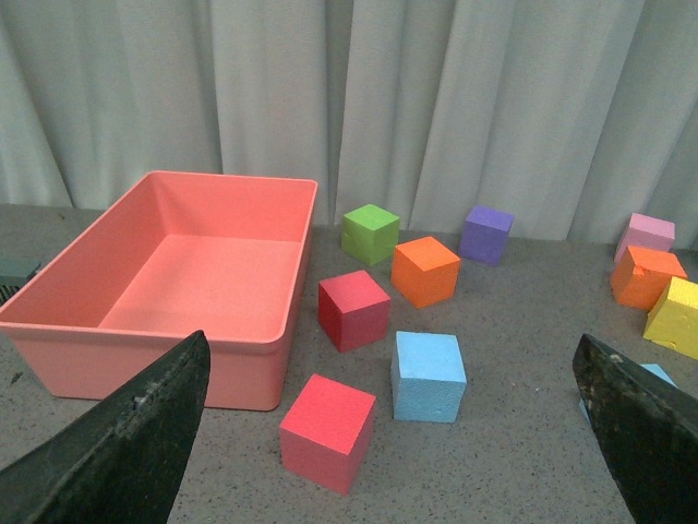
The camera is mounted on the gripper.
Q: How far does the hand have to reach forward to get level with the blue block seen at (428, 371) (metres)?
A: 0.213
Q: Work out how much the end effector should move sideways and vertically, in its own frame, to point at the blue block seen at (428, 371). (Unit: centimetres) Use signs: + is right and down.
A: 6.3, 20.5
